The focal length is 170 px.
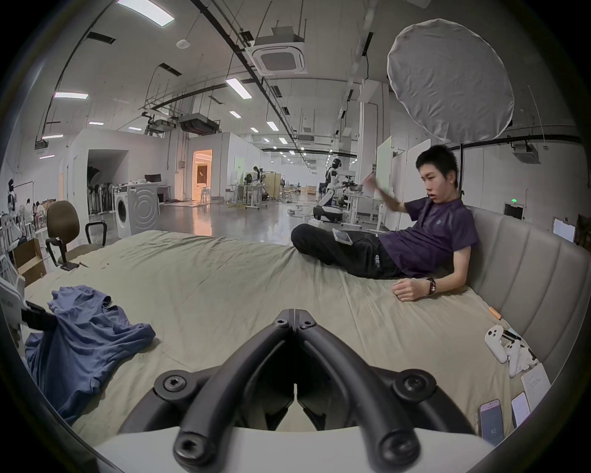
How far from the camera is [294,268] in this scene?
707 millimetres

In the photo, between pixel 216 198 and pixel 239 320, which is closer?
pixel 239 320

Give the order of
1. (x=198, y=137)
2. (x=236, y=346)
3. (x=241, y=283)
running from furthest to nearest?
(x=198, y=137)
(x=241, y=283)
(x=236, y=346)

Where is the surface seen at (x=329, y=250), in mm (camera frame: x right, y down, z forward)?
(135, 55, 679)

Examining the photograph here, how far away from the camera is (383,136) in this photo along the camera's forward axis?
4.364 metres

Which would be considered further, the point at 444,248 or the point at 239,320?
the point at 444,248

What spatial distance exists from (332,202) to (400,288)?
4.142 m

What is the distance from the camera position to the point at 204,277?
21.93 inches

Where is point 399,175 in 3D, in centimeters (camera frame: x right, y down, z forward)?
(215.2, -126.8, 307.9)

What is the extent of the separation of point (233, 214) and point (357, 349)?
4629 millimetres

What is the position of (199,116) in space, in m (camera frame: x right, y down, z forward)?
(-3.410, -4.259, 4.638)

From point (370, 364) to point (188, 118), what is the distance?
7.404m

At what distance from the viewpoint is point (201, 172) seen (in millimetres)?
6173

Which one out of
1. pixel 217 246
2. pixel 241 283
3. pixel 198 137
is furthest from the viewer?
pixel 198 137

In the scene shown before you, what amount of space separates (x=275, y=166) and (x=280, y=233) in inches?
162.70

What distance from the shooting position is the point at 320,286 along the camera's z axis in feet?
1.915

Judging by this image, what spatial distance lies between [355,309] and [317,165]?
20.895ft

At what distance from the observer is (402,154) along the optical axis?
2.920 m

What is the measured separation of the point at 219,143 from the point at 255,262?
270.56 inches

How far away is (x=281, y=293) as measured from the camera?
529 millimetres

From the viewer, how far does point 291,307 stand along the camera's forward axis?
1.520 ft

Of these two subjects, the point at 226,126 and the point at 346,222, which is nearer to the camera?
the point at 346,222

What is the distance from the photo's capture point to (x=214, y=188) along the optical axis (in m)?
6.211
